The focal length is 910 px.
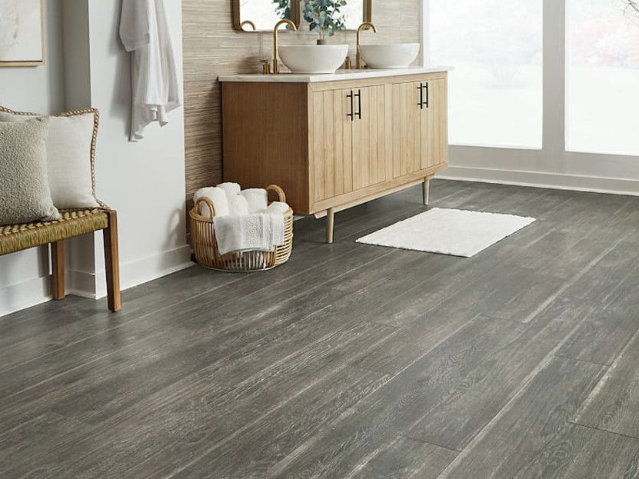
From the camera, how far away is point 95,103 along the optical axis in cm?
395

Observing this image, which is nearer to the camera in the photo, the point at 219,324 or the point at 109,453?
the point at 109,453

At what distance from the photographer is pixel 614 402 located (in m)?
2.73

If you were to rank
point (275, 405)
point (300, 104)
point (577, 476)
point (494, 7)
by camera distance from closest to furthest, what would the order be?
point (577, 476) < point (275, 405) < point (300, 104) < point (494, 7)

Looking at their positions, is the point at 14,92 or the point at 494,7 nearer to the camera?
the point at 14,92

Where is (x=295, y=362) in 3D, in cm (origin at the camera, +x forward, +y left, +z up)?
(316, 8, -43)

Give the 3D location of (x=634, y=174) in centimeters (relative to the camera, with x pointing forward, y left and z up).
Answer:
(626, -220, 45)

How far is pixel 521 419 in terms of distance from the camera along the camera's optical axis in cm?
263

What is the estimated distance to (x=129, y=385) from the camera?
2984 mm

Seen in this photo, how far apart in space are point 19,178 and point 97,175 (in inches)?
23.5

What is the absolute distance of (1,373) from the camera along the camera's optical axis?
10.3ft

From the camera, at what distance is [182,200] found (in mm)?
4528

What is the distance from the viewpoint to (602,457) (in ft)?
7.78

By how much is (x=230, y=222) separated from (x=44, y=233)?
1.06 meters

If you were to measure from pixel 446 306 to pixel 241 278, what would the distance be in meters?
1.05

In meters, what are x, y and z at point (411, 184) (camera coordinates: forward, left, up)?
(5.75, -0.58, 0.35)

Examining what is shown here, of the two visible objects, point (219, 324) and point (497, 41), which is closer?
point (219, 324)

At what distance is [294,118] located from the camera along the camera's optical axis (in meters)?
4.67

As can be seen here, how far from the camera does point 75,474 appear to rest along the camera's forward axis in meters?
2.38

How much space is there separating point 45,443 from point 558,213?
3.92 metres

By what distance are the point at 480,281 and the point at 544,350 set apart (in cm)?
98

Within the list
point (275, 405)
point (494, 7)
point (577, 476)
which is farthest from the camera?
point (494, 7)

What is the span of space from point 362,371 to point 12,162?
1.49 m
